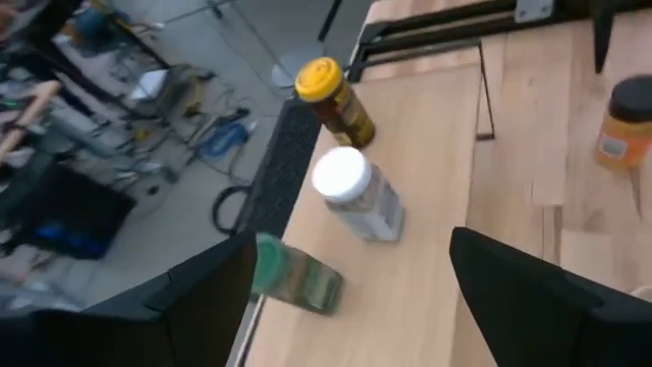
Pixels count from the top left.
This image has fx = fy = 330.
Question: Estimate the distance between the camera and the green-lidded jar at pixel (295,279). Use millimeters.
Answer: The camera is 255 millimeters from the green-lidded jar at pixel (295,279).

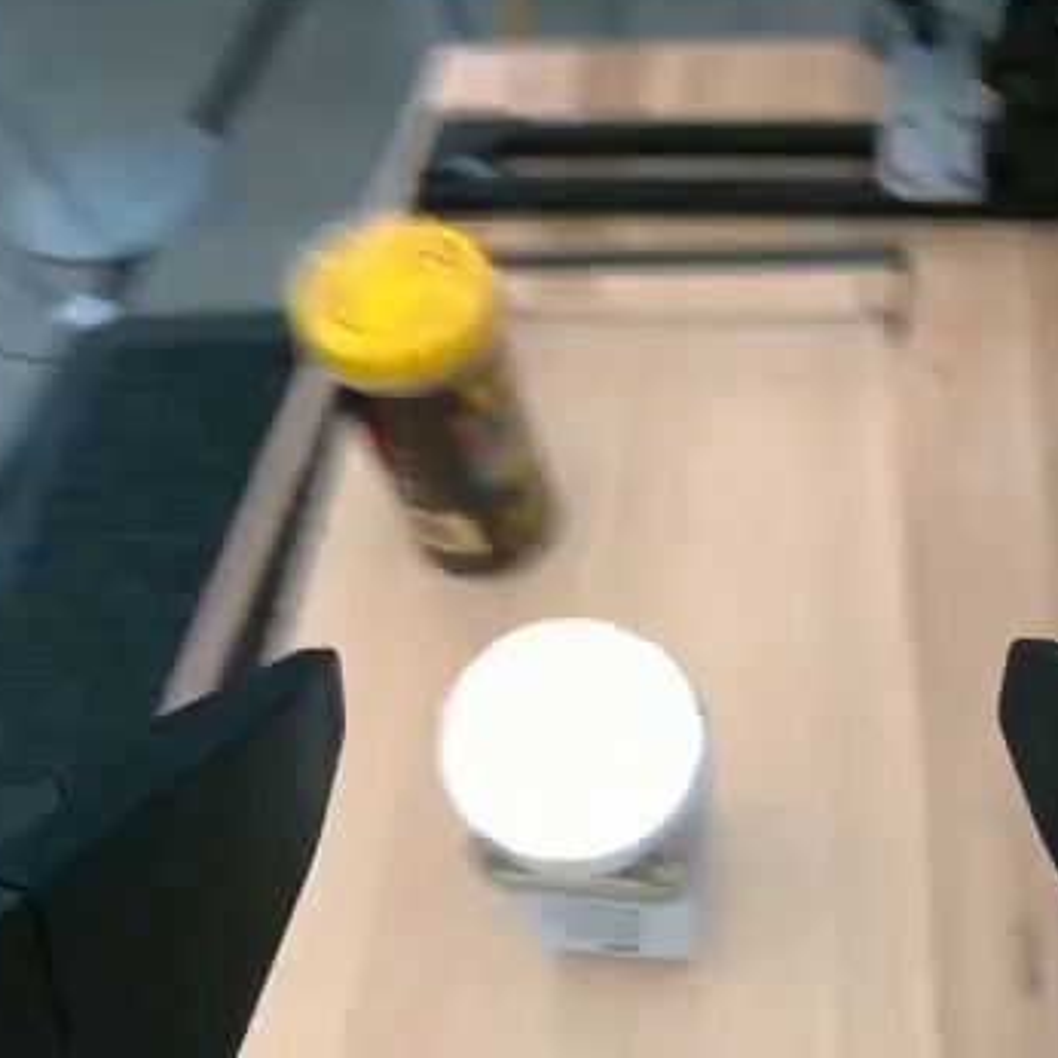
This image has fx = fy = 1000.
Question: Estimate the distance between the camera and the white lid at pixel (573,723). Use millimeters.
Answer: The camera is 178 millimeters from the white lid at pixel (573,723).

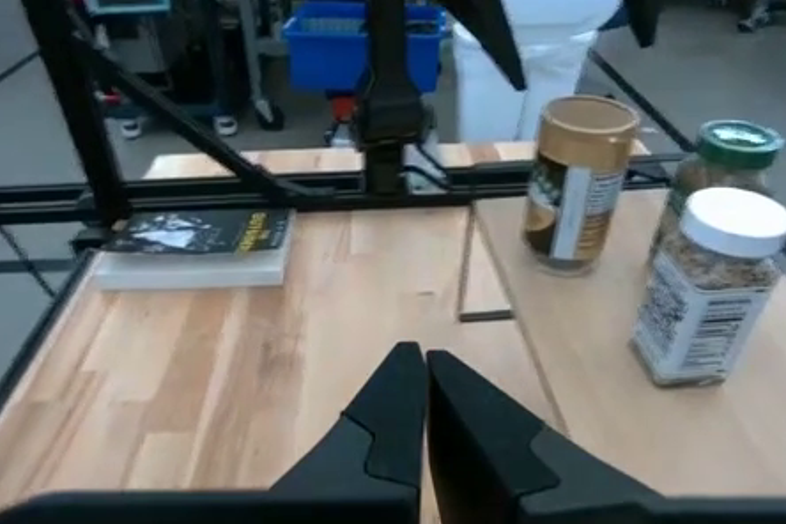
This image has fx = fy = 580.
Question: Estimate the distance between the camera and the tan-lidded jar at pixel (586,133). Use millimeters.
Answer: The camera is 348 millimeters from the tan-lidded jar at pixel (586,133).

